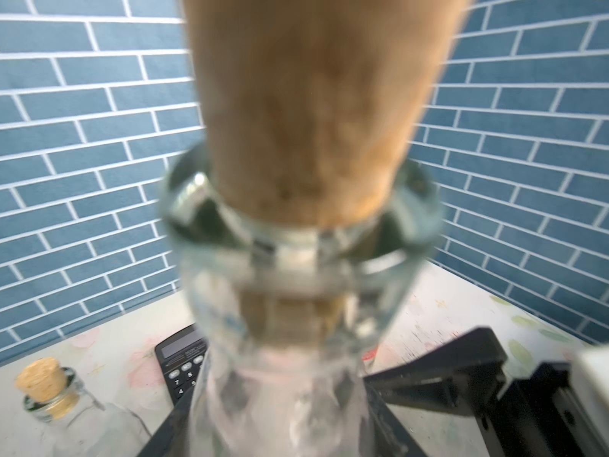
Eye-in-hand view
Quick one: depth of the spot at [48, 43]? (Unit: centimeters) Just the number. 35.6
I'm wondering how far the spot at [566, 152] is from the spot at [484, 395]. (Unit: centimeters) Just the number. 56.3
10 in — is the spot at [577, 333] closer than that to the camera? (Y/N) N
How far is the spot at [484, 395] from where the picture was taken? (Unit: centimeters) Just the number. 13.5
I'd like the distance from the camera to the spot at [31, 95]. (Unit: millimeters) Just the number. 361
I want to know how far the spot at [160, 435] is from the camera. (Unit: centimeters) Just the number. 6.3
